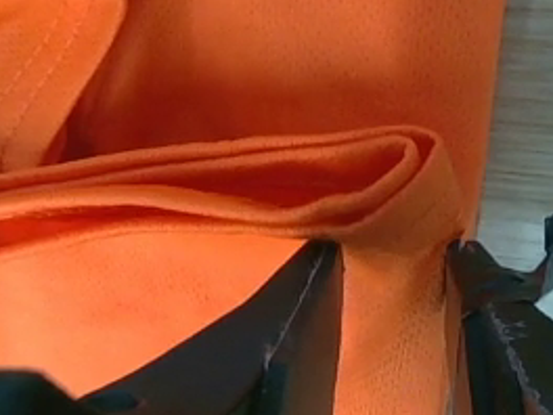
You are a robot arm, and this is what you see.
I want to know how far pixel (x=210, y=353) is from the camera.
9.4 cm.
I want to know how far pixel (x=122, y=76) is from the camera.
16.2 cm.
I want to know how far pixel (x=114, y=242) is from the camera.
18.0 cm.
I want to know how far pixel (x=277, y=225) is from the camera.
14.1 cm.
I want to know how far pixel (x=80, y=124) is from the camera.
16.6 cm.
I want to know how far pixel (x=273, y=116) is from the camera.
15.4 cm.
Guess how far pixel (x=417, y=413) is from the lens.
17.4 cm.
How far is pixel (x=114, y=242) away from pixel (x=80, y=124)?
2.8 cm.
